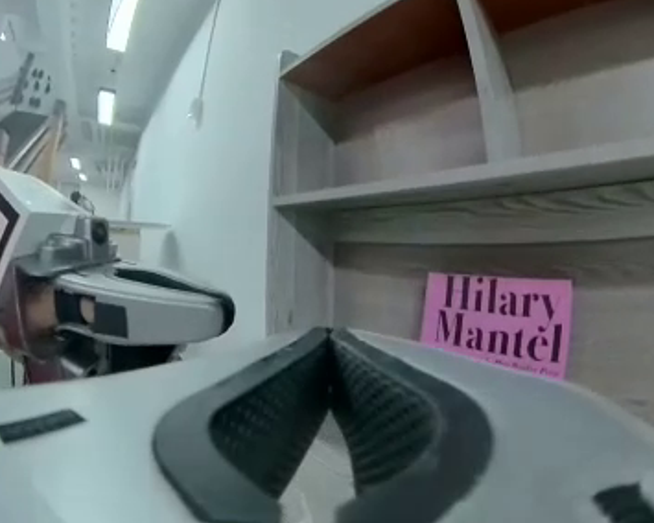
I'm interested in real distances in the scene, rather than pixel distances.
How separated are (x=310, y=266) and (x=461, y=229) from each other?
0.242 m

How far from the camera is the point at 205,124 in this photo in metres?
1.144

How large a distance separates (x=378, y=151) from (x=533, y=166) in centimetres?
28.4

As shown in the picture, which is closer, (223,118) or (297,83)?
(297,83)

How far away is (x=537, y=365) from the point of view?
0.240 meters

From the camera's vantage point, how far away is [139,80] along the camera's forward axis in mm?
2768

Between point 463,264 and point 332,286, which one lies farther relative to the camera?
point 332,286

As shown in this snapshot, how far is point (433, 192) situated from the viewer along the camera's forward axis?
252mm

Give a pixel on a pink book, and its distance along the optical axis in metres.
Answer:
[498, 319], 0.274 metres

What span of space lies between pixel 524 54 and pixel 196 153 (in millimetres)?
1373

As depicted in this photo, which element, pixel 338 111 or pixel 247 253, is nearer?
pixel 338 111

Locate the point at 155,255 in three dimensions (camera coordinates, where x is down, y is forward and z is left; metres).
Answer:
(-0.002, 1.930, 1.283)

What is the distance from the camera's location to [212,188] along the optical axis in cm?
102.2

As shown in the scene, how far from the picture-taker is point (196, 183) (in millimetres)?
1197

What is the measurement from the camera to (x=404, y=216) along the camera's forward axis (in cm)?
37.0

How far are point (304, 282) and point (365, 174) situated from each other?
203 millimetres

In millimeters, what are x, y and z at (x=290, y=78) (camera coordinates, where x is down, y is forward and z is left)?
(-295, 385, 62)

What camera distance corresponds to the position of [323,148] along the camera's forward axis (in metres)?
0.458
